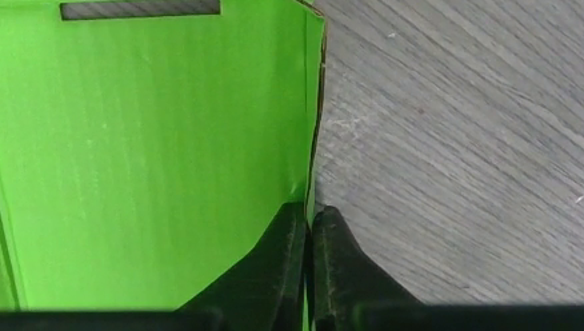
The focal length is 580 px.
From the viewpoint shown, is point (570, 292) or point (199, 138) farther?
point (570, 292)

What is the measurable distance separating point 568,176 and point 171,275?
117 mm

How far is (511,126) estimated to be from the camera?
158 millimetres

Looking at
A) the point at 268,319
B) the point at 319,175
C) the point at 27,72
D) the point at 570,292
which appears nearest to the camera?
the point at 268,319

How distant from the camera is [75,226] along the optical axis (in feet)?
0.48

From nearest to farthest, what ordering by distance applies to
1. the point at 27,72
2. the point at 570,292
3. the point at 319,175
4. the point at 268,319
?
the point at 268,319
the point at 27,72
the point at 319,175
the point at 570,292

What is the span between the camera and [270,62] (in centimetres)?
13.6

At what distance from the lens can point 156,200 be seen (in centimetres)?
14.5

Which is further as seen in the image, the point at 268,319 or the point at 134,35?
the point at 134,35

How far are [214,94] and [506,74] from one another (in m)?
0.08

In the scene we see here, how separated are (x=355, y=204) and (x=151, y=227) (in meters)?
0.05

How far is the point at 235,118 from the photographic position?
140mm

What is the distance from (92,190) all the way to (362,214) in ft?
0.23

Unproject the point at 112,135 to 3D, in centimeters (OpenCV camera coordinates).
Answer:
(-4.2, -0.7, 13.8)

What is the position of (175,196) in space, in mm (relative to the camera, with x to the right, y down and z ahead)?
(-29, 8, 146)

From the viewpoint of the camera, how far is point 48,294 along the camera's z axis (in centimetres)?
15.0

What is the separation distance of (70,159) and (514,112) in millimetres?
116

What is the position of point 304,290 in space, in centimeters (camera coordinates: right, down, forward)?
(0.2, 2.3, 10.7)

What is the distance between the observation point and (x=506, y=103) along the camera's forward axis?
15.6 centimetres

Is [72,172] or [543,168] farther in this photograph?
[543,168]

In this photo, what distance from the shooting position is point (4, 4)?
0.13 metres

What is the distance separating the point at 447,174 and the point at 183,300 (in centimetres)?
8.0

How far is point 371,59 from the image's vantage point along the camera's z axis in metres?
0.14
